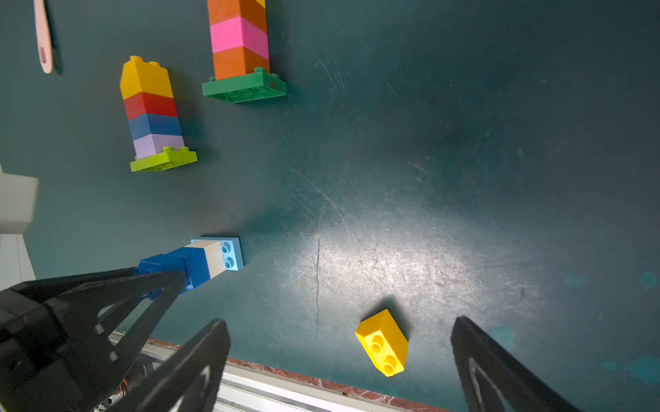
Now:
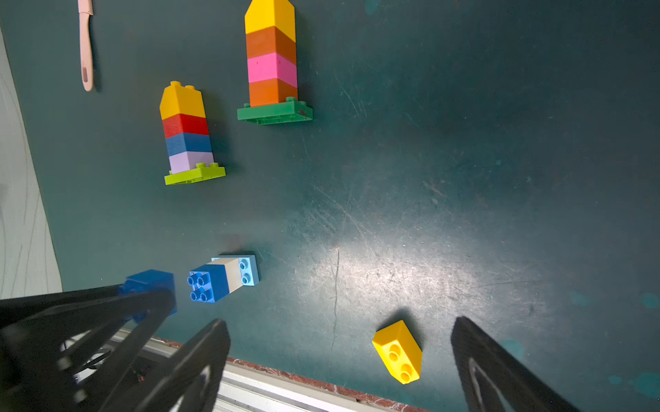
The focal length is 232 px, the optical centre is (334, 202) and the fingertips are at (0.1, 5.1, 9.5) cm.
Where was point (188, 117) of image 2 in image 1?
[153, 97]
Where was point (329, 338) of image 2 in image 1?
[311, 330]
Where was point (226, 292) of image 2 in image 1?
[207, 277]
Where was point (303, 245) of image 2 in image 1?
[282, 233]
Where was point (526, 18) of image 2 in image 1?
out of view
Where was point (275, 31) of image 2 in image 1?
out of view
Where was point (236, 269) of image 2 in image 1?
[218, 252]
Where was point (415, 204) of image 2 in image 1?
[398, 184]
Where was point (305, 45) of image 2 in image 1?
[276, 11]
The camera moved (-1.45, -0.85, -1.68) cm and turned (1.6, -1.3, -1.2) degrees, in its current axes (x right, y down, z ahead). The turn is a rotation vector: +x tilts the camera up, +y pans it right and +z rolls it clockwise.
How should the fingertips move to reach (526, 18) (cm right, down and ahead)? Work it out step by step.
Same point in image 1: out of view, so can't triangulate
Estimated depth ~ 15.4 cm
Right of the camera ~ 12.8 cm
Down from the camera ~ -11.5 cm
From the fingertips = (right, down, depth) - fingertips = (12.8, -11.5, 15.4) - (0.1, 5.1, 9.5) = (12.7, -16.6, 5.9) cm
If I closed now, would that point be between the fingertips? no
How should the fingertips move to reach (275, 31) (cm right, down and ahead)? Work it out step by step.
Same point in image 1: out of view, so can't triangulate
Estimated depth ~ 19.4 cm
Right of the camera ~ -5.0 cm
Down from the camera ~ -13.4 cm
From the fingertips = (right, down, depth) - fingertips = (-5.0, -13.4, 19.4) - (0.1, 5.1, 9.5) = (-5.1, -18.5, 9.9) cm
If I closed now, would that point be between the fingertips? no
